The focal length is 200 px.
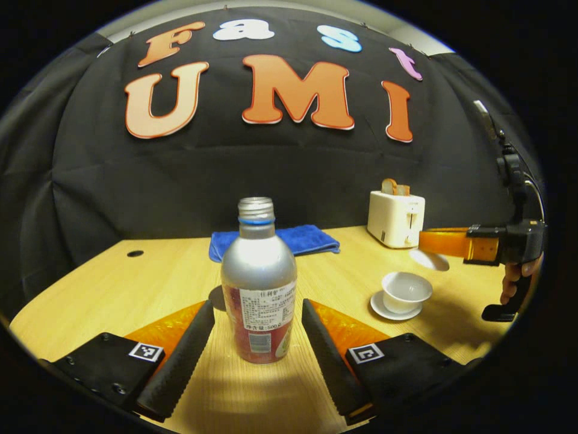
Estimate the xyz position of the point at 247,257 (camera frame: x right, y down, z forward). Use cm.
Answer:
(-2.7, 3.0, 12.2)

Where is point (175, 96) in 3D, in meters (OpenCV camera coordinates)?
(-0.312, -0.411, 0.387)

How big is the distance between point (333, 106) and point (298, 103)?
11.8cm

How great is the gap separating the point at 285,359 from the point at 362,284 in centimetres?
20.9

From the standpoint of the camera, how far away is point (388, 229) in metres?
0.516

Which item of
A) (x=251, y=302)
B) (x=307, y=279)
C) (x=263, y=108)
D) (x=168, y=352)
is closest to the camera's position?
(x=168, y=352)

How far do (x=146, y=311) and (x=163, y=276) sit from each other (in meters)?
0.122

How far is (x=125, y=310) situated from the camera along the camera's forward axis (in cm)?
18.1

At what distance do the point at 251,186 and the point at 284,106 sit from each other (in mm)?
294

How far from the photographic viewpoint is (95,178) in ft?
1.220

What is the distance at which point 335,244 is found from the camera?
1.639ft

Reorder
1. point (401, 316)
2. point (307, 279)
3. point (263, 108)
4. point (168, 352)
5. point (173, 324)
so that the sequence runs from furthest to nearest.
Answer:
point (263, 108)
point (307, 279)
point (401, 316)
point (173, 324)
point (168, 352)

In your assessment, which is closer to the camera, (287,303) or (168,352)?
(168,352)

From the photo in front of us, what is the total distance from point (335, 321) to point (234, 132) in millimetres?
529

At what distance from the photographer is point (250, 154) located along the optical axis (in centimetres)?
50.7

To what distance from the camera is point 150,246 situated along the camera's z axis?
1.467 feet

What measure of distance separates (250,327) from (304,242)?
1.248 feet

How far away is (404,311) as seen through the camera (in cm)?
20.1

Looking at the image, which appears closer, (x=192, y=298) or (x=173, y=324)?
(x=173, y=324)

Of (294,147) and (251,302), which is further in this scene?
(294,147)

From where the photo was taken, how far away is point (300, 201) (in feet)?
1.981

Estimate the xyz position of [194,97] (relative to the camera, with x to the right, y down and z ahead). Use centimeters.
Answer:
(-25.1, -39.6, 40.1)

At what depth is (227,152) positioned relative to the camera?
485mm
